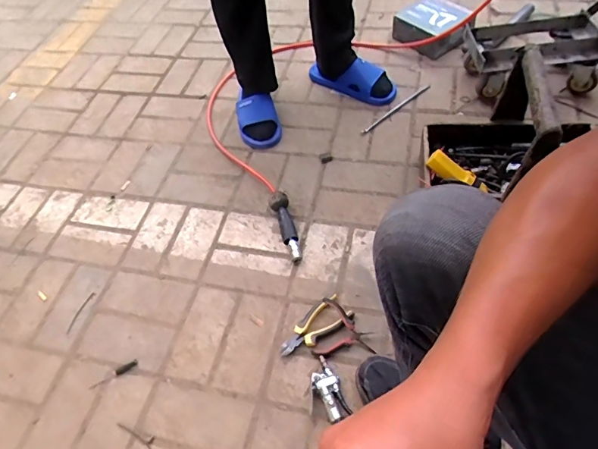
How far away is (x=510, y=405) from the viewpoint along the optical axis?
336 millimetres

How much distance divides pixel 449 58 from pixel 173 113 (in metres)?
0.772

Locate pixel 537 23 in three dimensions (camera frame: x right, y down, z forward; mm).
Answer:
(581, -488, 1027)

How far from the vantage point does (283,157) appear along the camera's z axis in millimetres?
1046

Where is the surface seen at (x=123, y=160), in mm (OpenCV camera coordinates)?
(-459, -168, 1107)

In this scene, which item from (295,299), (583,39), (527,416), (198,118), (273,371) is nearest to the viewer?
(527,416)

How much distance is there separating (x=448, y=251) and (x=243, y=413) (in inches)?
21.13

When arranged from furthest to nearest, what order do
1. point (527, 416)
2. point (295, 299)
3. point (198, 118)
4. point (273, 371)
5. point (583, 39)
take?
1. point (198, 118)
2. point (583, 39)
3. point (295, 299)
4. point (273, 371)
5. point (527, 416)

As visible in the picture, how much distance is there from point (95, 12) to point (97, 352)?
1.323 metres

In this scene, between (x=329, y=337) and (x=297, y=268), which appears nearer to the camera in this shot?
(x=329, y=337)

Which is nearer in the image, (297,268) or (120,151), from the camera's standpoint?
(297,268)

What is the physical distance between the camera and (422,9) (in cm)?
114.7

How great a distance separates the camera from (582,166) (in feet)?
0.977

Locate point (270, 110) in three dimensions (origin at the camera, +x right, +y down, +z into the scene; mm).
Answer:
(-72, -295, 1091)

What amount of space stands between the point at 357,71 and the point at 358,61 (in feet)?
0.092

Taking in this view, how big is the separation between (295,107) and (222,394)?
740 millimetres

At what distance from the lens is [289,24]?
4.440 feet

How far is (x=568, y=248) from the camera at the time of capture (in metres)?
0.276

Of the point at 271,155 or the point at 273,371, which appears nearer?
the point at 273,371

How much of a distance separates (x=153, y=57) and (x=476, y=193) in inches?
49.85

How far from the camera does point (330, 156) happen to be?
1.024 metres

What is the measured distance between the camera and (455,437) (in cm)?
21.1

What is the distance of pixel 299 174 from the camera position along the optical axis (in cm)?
100.7
